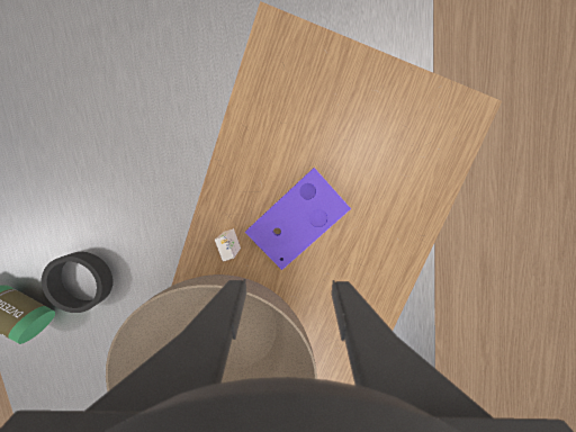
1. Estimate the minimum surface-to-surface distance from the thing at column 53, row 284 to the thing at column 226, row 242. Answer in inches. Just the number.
7.8
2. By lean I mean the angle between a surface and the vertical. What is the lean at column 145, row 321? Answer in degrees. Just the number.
20
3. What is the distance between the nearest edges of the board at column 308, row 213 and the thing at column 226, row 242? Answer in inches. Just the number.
0.7
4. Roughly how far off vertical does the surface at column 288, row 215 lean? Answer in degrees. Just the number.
90
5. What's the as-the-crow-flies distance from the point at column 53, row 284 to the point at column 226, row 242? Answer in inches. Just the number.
11.7
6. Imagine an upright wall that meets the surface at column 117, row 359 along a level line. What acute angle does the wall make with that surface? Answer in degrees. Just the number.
5
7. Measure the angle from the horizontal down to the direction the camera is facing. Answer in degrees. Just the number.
81
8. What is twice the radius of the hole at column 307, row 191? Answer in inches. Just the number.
1.0
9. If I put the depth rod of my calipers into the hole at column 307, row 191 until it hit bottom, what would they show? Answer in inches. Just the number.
0.3
